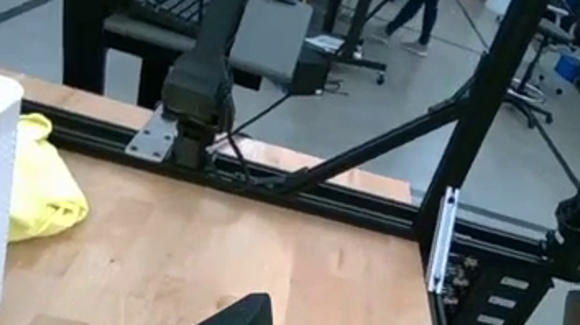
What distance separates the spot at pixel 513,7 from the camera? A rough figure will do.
Approx. 0.64 meters.
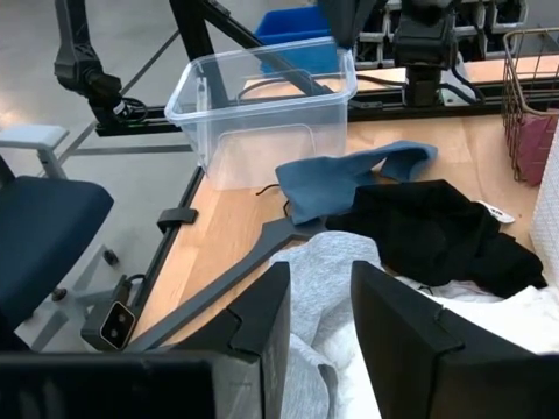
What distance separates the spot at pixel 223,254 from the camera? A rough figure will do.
Approx. 0.51 meters.
